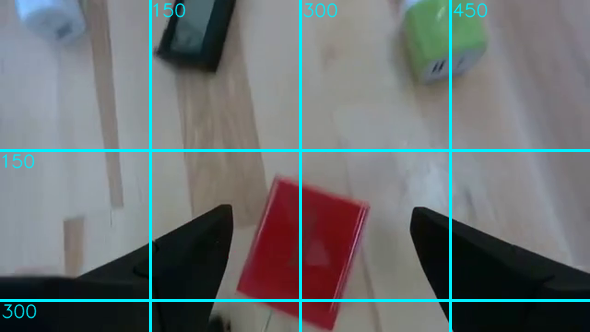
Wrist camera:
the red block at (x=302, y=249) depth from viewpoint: 126 mm
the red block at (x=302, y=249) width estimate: 42 mm
